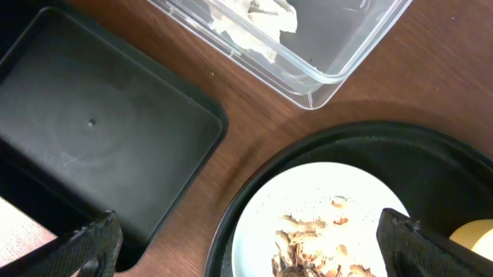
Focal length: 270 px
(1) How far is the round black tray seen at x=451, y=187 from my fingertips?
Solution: 29.4 cm
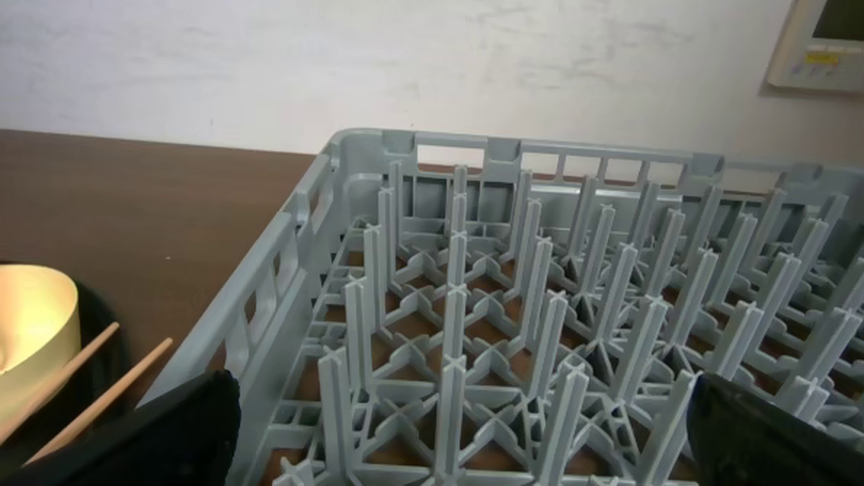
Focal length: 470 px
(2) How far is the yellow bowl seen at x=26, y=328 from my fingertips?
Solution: 35.3 cm
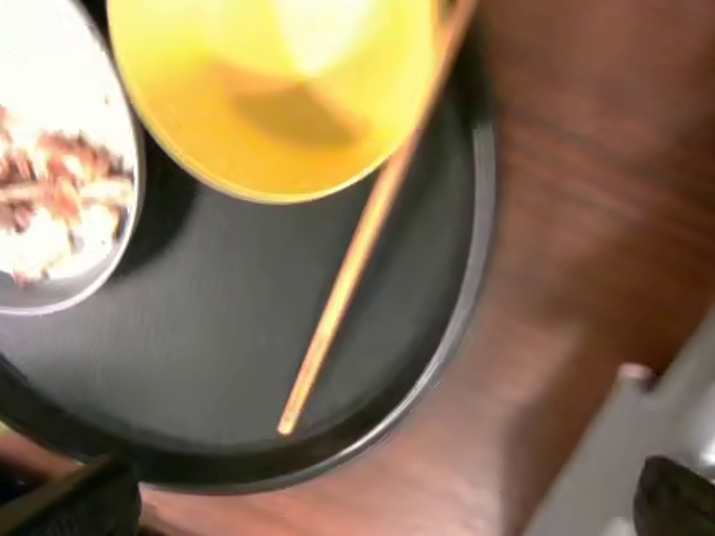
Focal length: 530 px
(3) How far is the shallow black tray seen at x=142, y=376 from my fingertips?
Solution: 26.1 cm
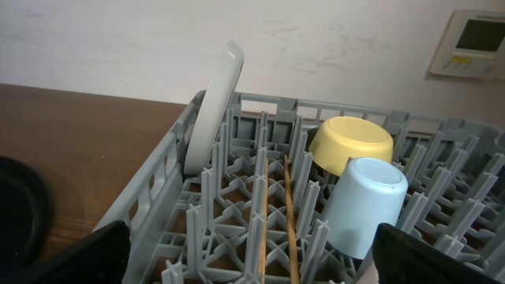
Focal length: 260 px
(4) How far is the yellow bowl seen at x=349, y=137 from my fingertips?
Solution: 27.6 cm
